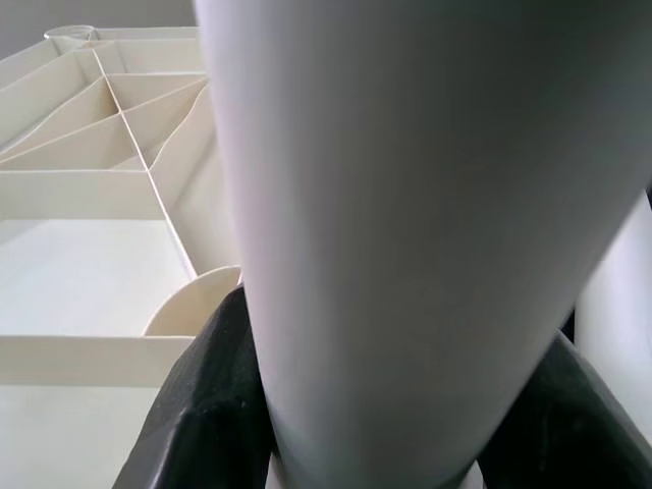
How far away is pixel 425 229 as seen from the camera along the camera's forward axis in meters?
0.05

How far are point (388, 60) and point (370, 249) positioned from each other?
0.02 metres

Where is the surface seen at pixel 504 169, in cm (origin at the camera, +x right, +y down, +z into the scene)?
(1.9, -0.7, 4.2)

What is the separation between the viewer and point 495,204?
0.04 metres

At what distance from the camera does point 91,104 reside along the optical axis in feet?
1.07

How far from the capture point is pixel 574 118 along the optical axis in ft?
0.13

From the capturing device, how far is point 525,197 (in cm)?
4.4

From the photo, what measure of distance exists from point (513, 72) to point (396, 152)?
0.042 ft

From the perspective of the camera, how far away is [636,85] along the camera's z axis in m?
0.04

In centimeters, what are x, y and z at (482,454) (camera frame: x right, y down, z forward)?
(2.5, 3.4, 6.5)

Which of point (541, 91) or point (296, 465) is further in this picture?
point (296, 465)

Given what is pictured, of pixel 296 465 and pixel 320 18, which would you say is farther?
pixel 296 465

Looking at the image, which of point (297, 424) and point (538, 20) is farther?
point (297, 424)

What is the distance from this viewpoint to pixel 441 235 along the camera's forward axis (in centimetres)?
4.7

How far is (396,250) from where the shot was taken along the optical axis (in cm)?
4.8

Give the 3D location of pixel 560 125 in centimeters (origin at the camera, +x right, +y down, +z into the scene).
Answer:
(2.3, -1.1, 4.0)

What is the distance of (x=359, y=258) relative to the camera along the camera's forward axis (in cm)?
4.9

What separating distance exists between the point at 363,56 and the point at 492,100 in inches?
0.51
